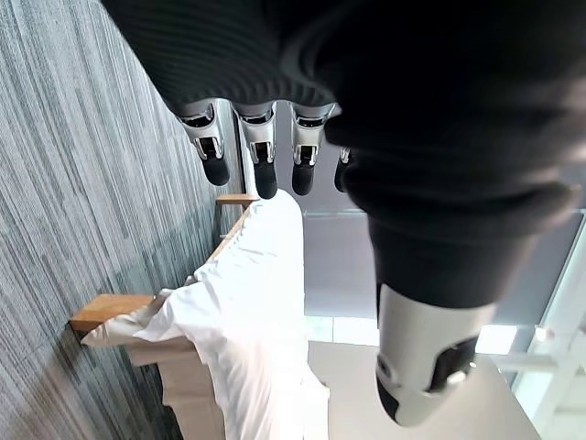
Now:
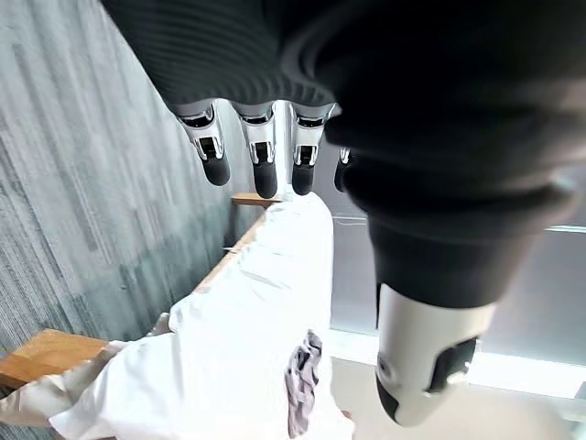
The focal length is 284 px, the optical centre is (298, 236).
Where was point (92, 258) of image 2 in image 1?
[125, 243]
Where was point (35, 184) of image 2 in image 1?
[91, 187]
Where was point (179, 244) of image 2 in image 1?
[180, 236]
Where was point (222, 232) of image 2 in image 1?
[210, 228]
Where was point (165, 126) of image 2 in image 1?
[168, 142]
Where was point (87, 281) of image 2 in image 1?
[123, 261]
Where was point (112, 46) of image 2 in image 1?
[131, 84]
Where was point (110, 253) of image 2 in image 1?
[136, 241]
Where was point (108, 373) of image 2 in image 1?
[170, 302]
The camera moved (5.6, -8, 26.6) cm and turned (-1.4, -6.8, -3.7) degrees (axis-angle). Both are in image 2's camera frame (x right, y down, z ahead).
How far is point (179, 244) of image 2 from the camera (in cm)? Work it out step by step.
In image 1: (180, 236)
Lens distortion: small
With the camera's turn undone = (180, 236) rotated by (1.4, 6.8, 3.7) degrees = (218, 223)
Parallax in x = 218 − 179 = 39 px
Pixels from centre = 218 − 298 = -80 px
Depth = (focal length × move right − pixels from centre × move ahead) / parallax = (284 × 5.6 − (-80) × 26.6) / 39 = (1590.4 − (-2128)) / 39 = 3718.4 / 39 = 95.3 cm
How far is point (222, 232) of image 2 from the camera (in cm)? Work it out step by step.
In image 1: (210, 228)
Lens distortion: small
With the camera's turn undone = (210, 228) rotated by (1.4, 6.8, 3.7) degrees = (247, 217)
Parallax in x = 247 − 222 = 25 px
Pixels from centre = 247 − 298 = -51 px
Depth = (focal length × move right − pixels from centre × move ahead) / parallax = (284 × 5.6 − (-51) × 26.6) / 25 = (1590.4 − (-1356.6)) / 25 = 2947 / 25 = 117.9 cm
